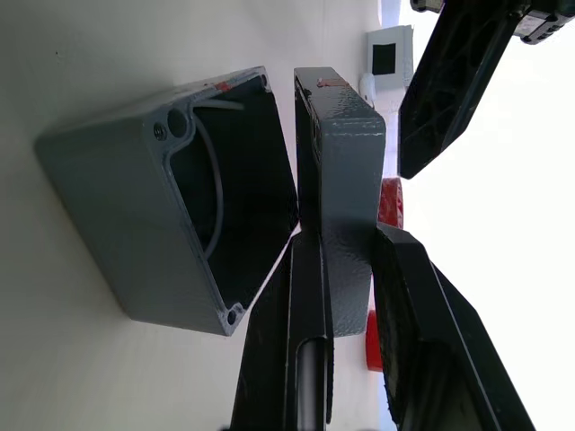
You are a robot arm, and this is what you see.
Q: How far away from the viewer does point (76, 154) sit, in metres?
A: 0.088 metres
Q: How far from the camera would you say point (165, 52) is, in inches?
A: 5.7 inches
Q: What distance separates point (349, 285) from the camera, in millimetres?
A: 99 millimetres
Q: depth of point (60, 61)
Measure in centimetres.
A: 10.1 centimetres
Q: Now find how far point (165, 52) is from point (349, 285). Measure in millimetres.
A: 120 millimetres
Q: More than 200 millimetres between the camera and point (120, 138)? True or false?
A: false
